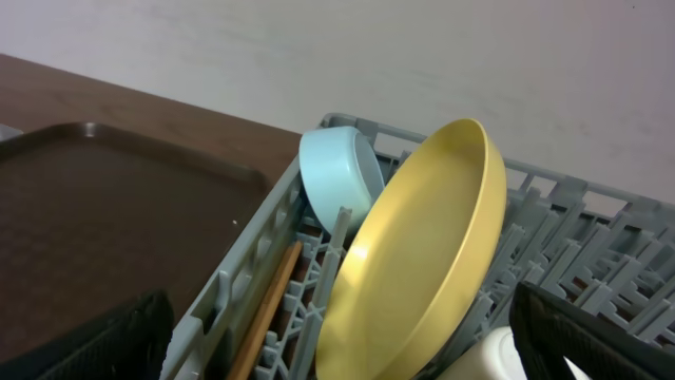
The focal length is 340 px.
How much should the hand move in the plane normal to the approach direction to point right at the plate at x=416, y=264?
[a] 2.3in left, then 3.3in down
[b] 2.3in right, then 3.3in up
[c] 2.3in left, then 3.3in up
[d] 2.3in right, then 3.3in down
[d]
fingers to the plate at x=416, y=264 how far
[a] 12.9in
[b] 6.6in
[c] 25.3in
[b]
